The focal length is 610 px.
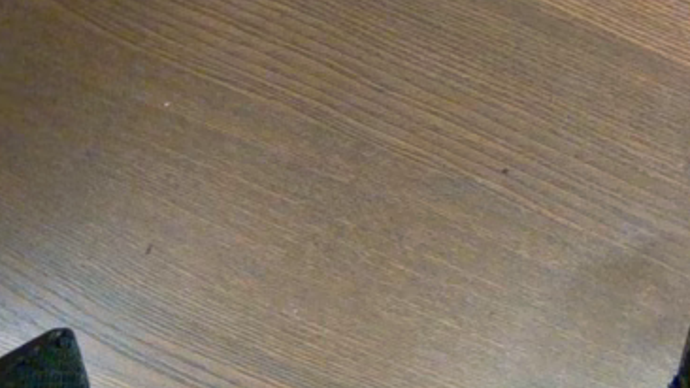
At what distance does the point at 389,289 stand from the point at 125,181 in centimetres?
15.9

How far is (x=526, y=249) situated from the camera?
0.332 metres

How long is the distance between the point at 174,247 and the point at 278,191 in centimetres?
6.6

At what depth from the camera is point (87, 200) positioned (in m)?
0.354

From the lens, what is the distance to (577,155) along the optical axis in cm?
32.4

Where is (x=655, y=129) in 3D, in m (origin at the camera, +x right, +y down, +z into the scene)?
(0.168, -0.035, 0.319)

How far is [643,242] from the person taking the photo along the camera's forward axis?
1.066 feet

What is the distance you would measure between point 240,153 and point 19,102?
12.9 centimetres

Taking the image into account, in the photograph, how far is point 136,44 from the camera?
13.51 inches

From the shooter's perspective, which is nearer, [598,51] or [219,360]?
[598,51]

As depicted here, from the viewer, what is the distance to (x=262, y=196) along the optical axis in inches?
13.53

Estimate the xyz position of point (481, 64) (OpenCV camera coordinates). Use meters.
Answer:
(0.075, -0.070, 0.325)

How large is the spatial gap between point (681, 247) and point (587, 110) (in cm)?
9.1

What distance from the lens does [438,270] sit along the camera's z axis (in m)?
0.338

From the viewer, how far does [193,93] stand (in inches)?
13.48

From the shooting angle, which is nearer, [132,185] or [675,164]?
[675,164]

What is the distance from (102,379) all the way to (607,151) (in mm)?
309

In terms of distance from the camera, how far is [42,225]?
0.358m

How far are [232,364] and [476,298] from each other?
0.140 metres

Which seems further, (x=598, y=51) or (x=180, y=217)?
(x=180, y=217)

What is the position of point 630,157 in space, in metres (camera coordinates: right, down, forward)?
(0.155, -0.020, 0.322)
